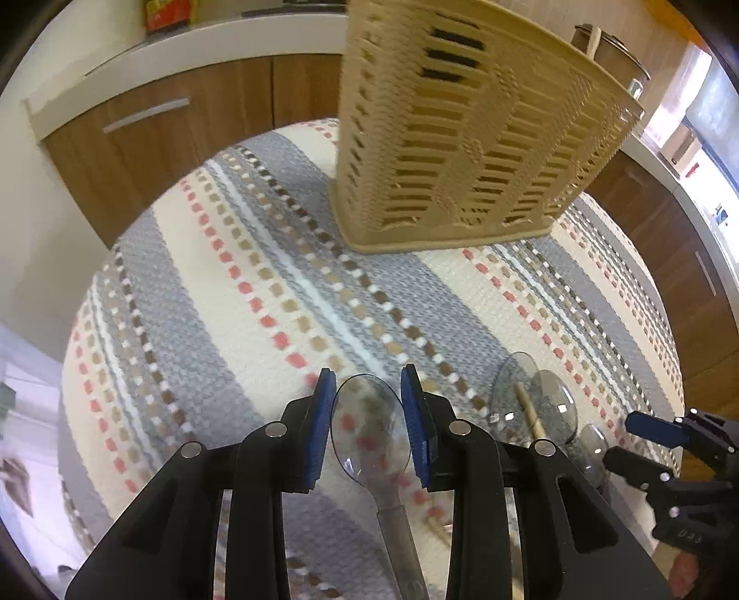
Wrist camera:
Input: Of pixel (395, 321) and pixel (277, 511), which sits deeper in the scene?
Output: pixel (395, 321)
Input: In terms of depth, which comes first from the camera: pixel (561, 360) or pixel (177, 338)?
Output: pixel (177, 338)
Input: Pixel (461, 305) is how far from the camera, in mm? Digits only.
Output: 160
Input: distance from camera to pixel (495, 83), in mm? Digits only.
Output: 75
Input: Give me the depth of pixel (390, 297). Answer in mm. Digits only.
Output: 156
Input: In the actual world, pixel (461, 305) is how far from pixel (495, 83), in mm? Digits only.
Output: 120
